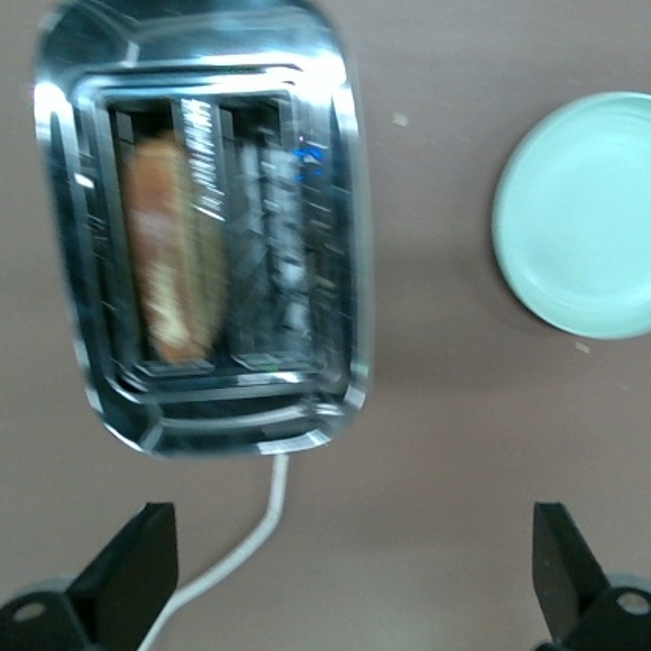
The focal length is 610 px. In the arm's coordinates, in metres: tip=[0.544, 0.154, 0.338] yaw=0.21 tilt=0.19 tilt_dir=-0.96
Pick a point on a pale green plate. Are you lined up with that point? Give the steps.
Pale green plate: pixel (617, 208)
Going straight down, the gripper lands at: (352, 322)
Error right in the picture ≈ 0.221 m
Error up in the picture ≈ 0.032 m
Picture right, in the arm's axes = (cos(yaw), sin(yaw)) = (cos(0.21), sin(0.21)) = (0.978, 0.208)
Picture up, in the arm's axes = (-sin(yaw), cos(yaw)) = (-0.208, 0.978)
Move = error right × picture right + error up × picture up = 0.221 × (0.978, 0.208) + 0.032 × (-0.208, 0.978) = (0.209, 0.077) m
Target = tip + move = (0.544, 0.154) + (0.209, 0.077) = (0.753, 0.231) m
Length of the move = √(0.209² + 0.077²) = 0.223 m
Lined up (within 0.02 m)? 0.223 ≥ 0.02, so no
